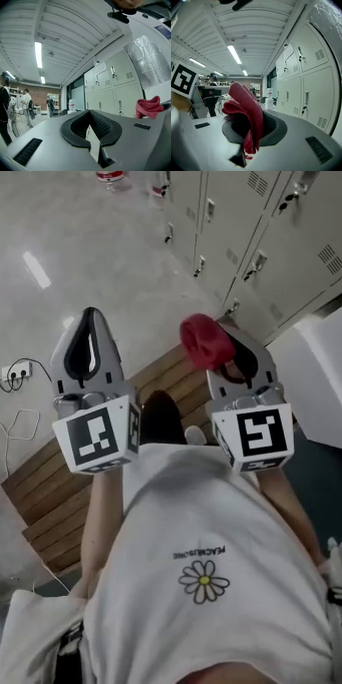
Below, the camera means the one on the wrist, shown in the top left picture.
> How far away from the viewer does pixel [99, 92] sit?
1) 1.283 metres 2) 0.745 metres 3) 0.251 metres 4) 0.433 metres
2) 0.745 metres
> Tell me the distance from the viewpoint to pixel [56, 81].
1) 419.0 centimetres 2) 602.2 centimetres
1) 419.0 centimetres
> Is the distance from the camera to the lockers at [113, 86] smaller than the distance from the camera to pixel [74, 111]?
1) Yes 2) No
1) Yes
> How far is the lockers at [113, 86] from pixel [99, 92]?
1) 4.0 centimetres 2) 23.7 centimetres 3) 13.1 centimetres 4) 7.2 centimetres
2) 23.7 centimetres
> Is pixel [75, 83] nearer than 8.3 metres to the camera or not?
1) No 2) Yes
2) Yes
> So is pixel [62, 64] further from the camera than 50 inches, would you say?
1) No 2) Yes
2) Yes
